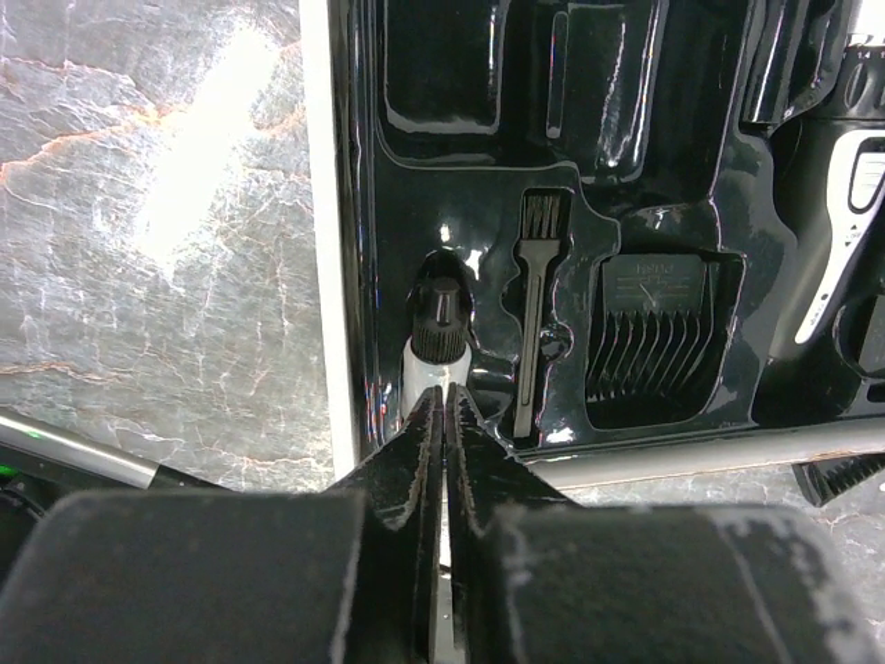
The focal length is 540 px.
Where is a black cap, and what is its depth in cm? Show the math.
Position in the image: (440, 318)
Opposite edges: (437, 363), (442, 278)
Size in pixels = √((442 - 437)² + (363 - 278)²) = 85 px
Physical size ≈ 2.4 cm
Depth = focal length · physical size / size in pixels = 540 · 2.4 / 85 = 15.2 cm
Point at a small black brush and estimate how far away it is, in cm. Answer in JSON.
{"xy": [539, 241], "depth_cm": 15.7}
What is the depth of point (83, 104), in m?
0.166
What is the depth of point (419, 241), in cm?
14.8
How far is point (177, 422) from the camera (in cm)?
21.2
